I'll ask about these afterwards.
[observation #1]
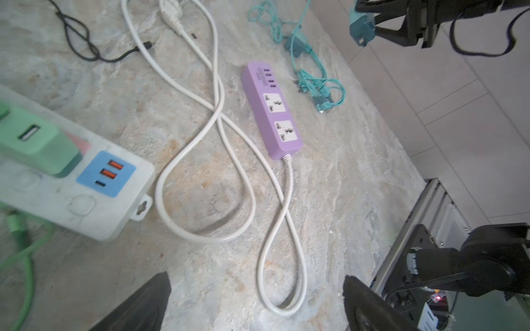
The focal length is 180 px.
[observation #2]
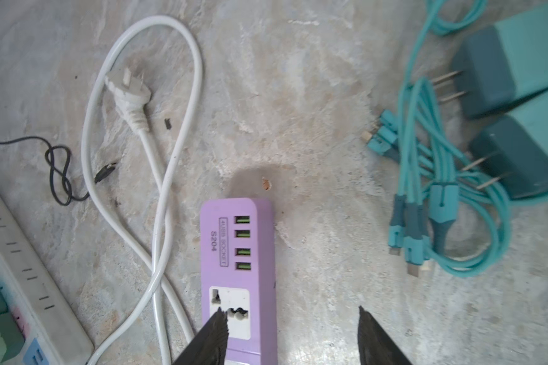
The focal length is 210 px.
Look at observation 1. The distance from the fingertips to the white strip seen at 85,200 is 0.163 m.
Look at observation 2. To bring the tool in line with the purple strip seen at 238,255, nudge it left.
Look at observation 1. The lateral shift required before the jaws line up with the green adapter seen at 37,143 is 0.146 m left.
